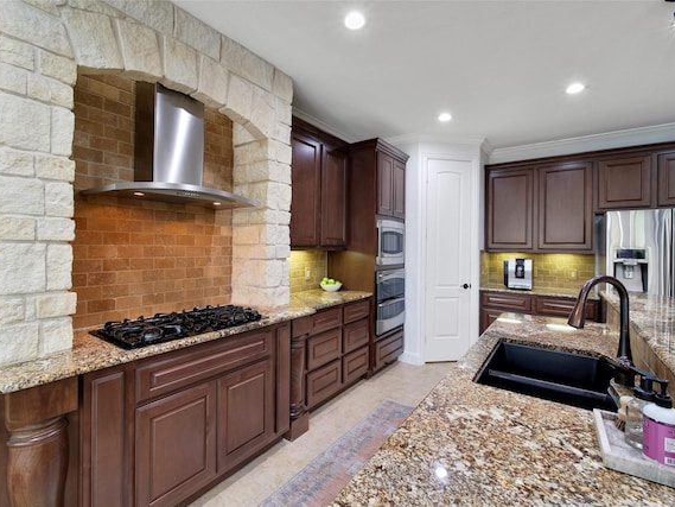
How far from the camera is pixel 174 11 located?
1.85 m

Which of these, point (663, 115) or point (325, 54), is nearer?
point (325, 54)

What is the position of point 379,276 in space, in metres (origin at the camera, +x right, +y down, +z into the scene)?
(0.43, 0.24, 3.52)

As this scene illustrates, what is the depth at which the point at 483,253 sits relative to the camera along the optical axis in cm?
451

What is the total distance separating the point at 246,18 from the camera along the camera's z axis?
1.96 meters

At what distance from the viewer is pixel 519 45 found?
2.27 meters

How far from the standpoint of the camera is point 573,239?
4.01 meters

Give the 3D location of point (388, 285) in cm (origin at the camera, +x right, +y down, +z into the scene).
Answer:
(55, 35, 368)

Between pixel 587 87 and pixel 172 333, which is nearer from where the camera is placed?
pixel 172 333

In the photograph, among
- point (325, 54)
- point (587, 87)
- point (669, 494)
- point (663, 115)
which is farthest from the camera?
point (663, 115)

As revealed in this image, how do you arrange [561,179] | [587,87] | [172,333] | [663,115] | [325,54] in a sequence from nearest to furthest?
[172,333], [325,54], [587,87], [663,115], [561,179]

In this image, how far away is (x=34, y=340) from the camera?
1.34 metres

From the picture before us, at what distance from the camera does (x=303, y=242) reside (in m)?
3.02

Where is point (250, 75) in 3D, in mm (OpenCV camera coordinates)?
(-605, -1234, 2293)

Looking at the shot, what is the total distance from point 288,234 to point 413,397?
194 cm

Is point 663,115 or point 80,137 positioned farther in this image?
point 663,115

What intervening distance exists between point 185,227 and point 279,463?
1.72 meters

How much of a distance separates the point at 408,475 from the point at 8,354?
1.53 metres

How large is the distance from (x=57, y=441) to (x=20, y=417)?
0.18m

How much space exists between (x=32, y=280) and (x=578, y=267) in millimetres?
5135

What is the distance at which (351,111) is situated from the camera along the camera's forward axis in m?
3.32

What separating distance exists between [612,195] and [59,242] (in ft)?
16.2

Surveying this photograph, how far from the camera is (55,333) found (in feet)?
4.59
